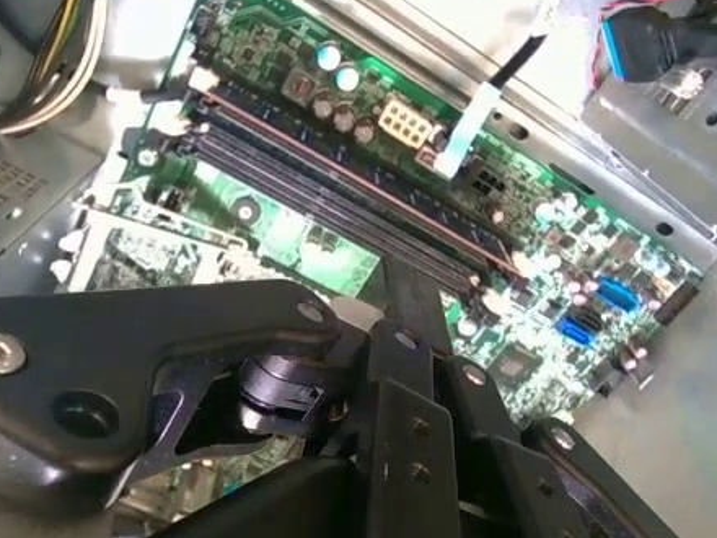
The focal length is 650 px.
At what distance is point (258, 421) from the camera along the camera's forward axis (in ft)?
0.35

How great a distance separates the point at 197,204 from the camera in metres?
0.27

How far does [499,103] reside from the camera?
26.3cm

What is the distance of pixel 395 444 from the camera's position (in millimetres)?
84

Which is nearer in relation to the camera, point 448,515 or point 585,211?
point 448,515

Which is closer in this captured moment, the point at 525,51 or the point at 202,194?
the point at 525,51

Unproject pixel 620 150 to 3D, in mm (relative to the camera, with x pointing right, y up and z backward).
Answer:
(92, 41, -227)

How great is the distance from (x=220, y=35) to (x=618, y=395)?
9.41 inches

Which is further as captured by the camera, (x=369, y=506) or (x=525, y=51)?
(x=525, y=51)

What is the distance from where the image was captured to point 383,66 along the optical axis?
24.8 cm

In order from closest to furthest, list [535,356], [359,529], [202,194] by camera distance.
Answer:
[359,529] → [202,194] → [535,356]

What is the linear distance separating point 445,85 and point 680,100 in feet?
0.30

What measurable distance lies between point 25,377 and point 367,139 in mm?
192

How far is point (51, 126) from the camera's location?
264mm

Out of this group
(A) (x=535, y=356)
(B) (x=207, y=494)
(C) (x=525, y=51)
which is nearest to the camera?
(C) (x=525, y=51)

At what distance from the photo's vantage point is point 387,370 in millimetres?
106

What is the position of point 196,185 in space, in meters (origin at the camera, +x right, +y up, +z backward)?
(-0.066, 0.034, -0.267)

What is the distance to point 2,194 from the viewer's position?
0.702 feet

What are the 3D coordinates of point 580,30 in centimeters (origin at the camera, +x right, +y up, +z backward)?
(8.7, 9.3, -25.4)

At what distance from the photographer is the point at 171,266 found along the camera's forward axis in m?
0.28

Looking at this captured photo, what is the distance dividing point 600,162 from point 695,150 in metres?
0.09

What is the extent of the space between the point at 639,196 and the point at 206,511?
10.28 inches

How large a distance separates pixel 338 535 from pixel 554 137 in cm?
23.2
